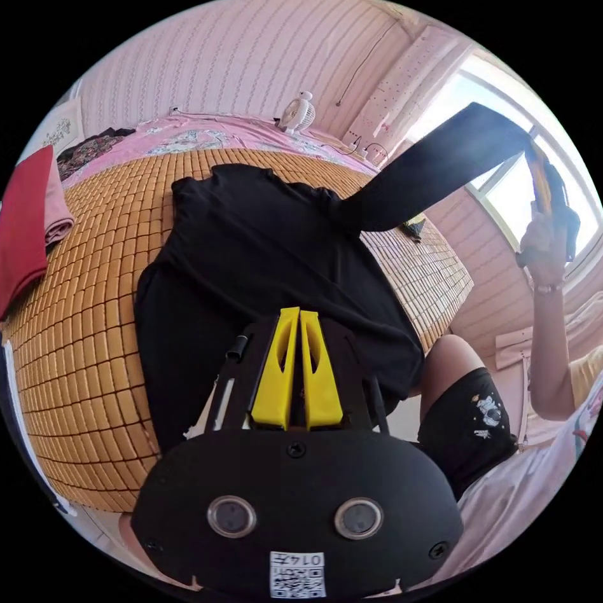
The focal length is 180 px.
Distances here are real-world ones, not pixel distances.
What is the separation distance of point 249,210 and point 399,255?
0.376 m

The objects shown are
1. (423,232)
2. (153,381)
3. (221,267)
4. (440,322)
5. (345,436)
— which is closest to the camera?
(345,436)

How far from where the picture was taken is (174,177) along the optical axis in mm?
294

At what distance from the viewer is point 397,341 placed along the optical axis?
261 millimetres

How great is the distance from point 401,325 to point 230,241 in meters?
0.321

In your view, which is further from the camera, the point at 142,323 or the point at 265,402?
the point at 142,323

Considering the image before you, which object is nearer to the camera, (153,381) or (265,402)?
(265,402)

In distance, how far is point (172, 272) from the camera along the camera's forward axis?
0.615 ft

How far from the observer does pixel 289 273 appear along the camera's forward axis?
0.257 meters

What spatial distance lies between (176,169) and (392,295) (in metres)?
0.583

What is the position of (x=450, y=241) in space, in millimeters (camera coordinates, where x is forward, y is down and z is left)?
(1054, -475, -1138)

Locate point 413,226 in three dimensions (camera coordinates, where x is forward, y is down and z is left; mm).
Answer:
(520, -264, -384)

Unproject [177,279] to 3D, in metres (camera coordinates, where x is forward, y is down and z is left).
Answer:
(0.188, -0.028, 0.151)

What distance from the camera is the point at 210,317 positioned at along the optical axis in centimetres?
18.9

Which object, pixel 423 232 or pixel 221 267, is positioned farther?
pixel 423 232

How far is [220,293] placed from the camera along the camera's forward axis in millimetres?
199

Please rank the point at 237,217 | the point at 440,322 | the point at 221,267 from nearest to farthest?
the point at 221,267, the point at 237,217, the point at 440,322

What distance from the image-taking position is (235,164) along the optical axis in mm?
349

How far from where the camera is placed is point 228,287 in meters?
0.211

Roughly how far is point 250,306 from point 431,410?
15.20 inches

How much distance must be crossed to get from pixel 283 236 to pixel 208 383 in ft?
0.801

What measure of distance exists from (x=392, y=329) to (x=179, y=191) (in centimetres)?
42.6

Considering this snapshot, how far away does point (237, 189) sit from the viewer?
0.324m
